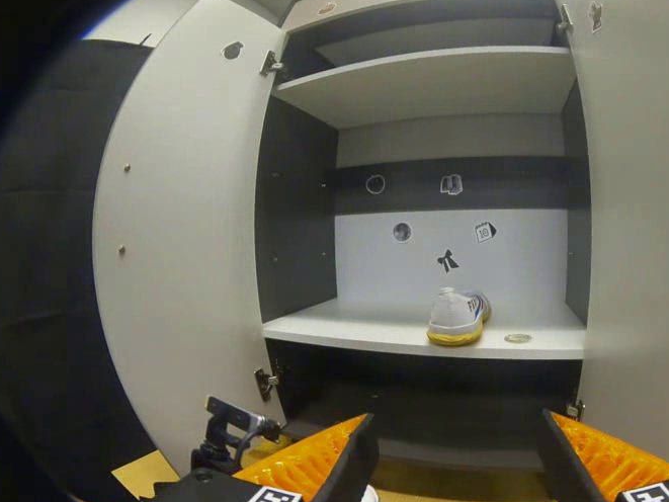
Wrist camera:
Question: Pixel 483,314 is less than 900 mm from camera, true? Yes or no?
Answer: yes

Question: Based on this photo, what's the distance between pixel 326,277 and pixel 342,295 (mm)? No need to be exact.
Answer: ~63 mm

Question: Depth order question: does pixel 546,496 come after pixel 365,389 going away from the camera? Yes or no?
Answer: no

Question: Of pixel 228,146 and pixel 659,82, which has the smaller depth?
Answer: pixel 659,82

